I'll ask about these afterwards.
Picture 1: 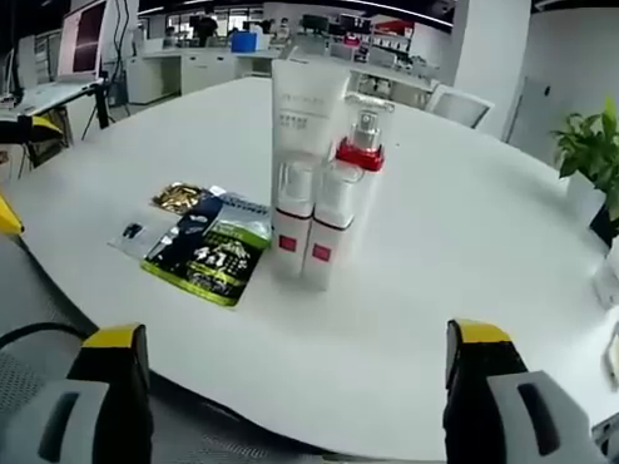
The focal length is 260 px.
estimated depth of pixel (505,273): 29.0 centimeters
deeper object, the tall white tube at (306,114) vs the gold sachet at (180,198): The gold sachet
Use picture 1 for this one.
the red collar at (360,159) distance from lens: 18.7 centimeters
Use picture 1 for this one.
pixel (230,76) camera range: 235.1 centimeters
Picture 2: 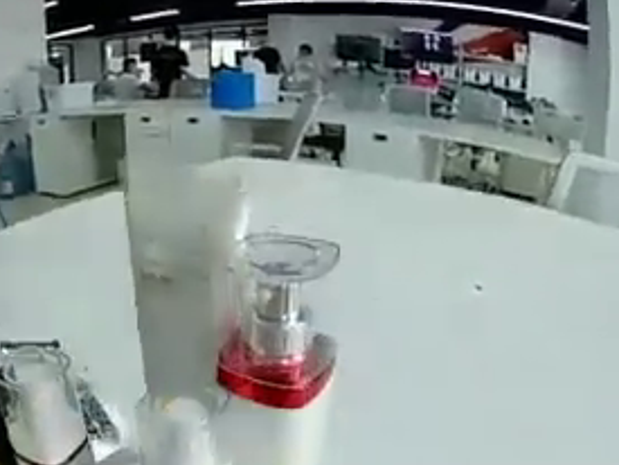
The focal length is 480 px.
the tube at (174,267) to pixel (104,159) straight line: 392.1 centimeters
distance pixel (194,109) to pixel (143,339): 285.8 centimeters
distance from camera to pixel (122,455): 25.6 centimeters
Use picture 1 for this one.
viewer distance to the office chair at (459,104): 99.9 centimeters
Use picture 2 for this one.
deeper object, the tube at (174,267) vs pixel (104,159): Pixel (104,159)
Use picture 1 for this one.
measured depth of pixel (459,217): 37.7 centimeters
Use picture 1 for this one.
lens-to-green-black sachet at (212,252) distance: 25.9 centimeters
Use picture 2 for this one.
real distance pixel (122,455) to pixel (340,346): 21.3 centimeters
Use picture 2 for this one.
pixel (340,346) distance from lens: 40.9 centimeters
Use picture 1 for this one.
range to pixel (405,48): 391.2 centimeters
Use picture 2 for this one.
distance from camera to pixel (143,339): 19.1 centimeters
